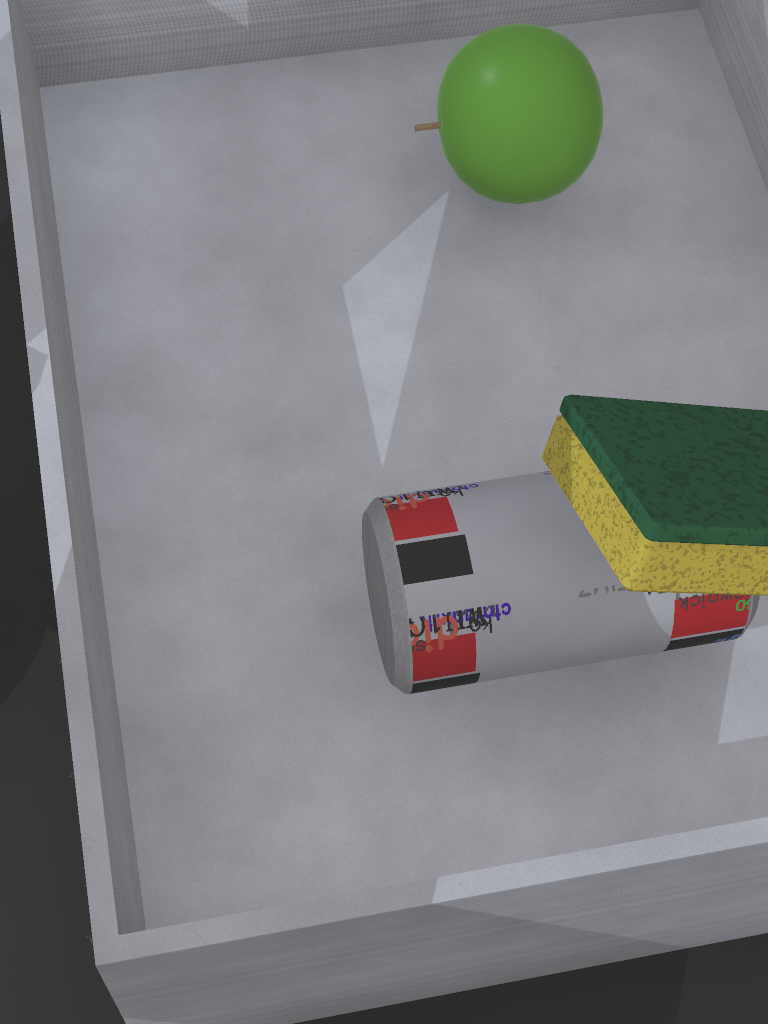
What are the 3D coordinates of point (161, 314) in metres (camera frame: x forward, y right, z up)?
(0.638, -0.086, 0.076)

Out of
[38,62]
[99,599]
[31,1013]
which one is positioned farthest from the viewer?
[38,62]

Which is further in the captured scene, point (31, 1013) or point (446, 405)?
point (446, 405)

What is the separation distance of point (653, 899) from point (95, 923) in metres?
0.156

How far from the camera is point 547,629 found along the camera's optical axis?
52.6cm

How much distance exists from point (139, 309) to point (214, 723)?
0.173 meters

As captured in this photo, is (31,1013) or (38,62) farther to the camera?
(38,62)

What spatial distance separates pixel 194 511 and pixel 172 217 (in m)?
0.134

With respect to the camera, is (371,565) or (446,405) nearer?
(371,565)

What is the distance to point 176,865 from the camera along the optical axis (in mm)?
537

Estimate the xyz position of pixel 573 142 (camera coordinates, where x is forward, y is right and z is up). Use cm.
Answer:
(62.3, 7.2, 13.9)

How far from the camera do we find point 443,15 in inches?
27.46

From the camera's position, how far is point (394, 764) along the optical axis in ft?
1.825

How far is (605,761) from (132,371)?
9.01 inches

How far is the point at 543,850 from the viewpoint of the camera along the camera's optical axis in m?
0.544

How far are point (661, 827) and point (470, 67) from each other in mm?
289

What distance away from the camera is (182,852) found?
0.539m

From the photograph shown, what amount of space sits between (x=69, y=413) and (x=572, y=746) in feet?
0.665

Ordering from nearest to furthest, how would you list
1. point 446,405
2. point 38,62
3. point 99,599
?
point 99,599 → point 446,405 → point 38,62

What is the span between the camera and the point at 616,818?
55.0cm

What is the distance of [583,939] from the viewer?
0.491m

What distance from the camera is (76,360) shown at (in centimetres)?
62.7

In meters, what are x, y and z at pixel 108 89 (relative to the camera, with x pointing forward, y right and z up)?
(0.690, -0.115, 0.177)
